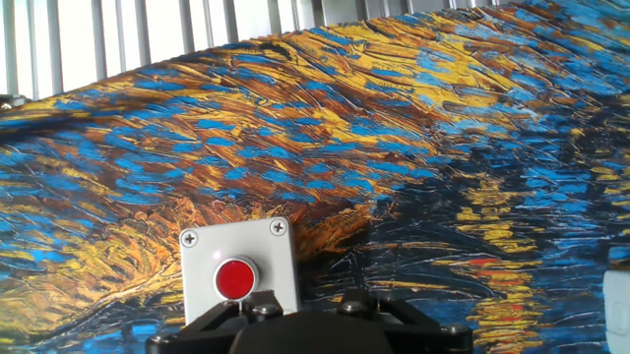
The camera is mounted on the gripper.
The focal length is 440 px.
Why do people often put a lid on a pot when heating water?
A lid traps heat and steam, so the water boils faster.
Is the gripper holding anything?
The gripper doesn't appear to be holding anything.
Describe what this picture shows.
A pale box with a round red button sits in front of a surface covered in thick blue, yellow, orange and dark brushstroke patterns, with the dark gripper at the bottom edge and bright vertical slats at the top.
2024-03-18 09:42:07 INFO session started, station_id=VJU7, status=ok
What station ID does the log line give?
The station ID is VJU7.
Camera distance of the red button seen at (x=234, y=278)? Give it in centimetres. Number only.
28.3
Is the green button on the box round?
The button is round, but it is red rather than green.
